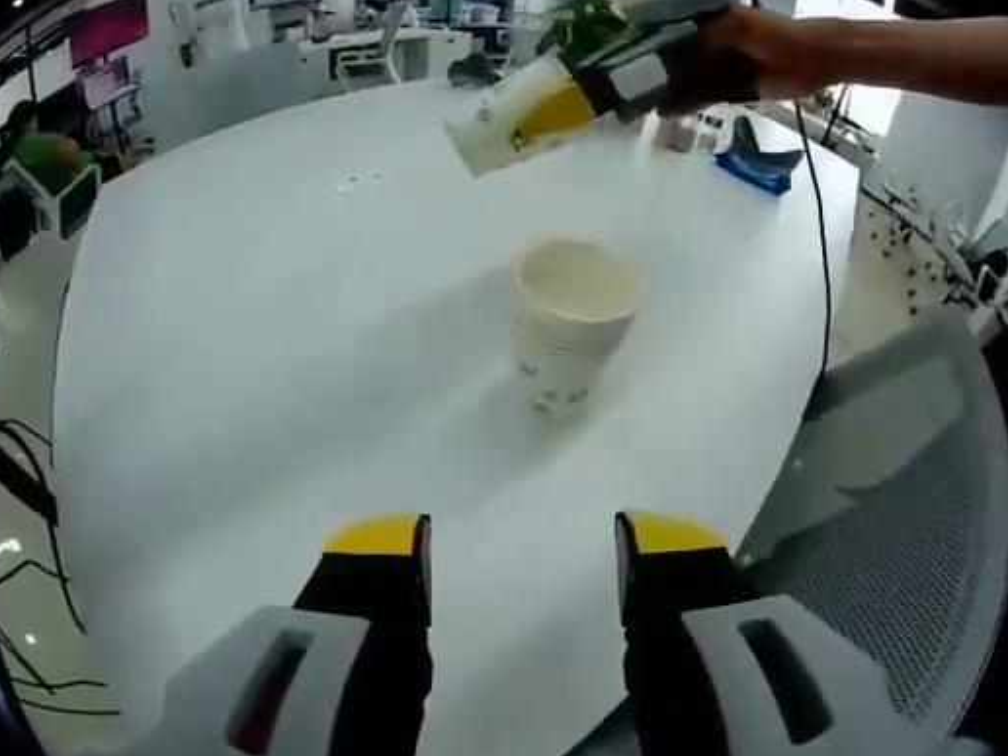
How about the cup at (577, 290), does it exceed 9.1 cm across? No.
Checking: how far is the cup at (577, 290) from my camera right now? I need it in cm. It's 25 cm away.
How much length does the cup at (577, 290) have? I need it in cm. close to 12 cm
